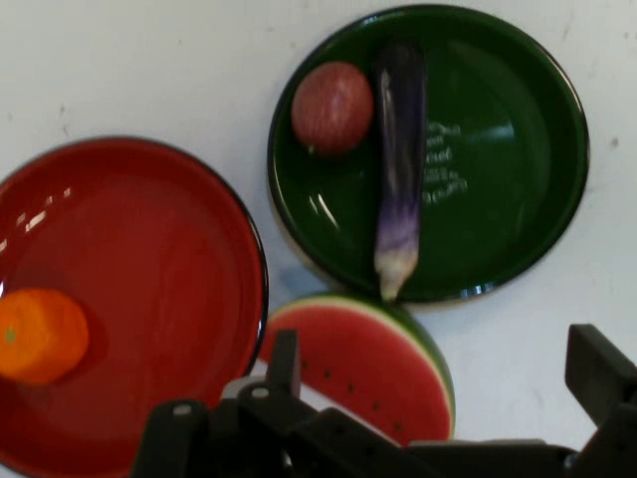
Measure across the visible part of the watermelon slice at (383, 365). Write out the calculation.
Real span ≈ 12.4 cm
Edge pixels: (287, 305), (454, 410)
Apparent span = √((454 − 287)² + (410 − 305)²) = 197 px
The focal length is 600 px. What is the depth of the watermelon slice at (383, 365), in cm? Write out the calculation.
Depth = focal length × real span / apparent span = 600 × 12.4 / 197 = 37.8 cm
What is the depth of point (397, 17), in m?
0.459
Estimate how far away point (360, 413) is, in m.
0.399
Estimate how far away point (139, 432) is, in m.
0.427
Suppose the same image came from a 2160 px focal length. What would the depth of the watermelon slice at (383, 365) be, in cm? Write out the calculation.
Depth = focal length × real span / apparent span = 2160 × 12.4 / 197 = 136.0 cm
